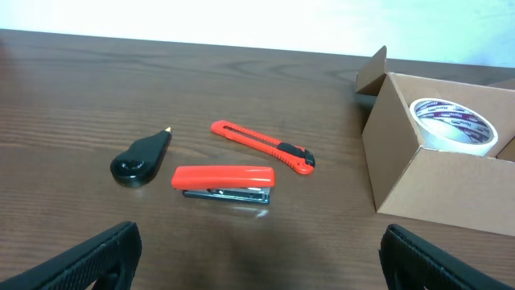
Q1. Compared to the red stapler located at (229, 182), is the roll more to the left or to the right in this photo?
A1. right

Q2. Pretend the robot grabs the red box cutter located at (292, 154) and brings it to the roll. Does the gripper carry it left or right in the frame?
A2. right

Q3. In the image, to move the roll to the red stapler, is the direction down or up?
A3. down

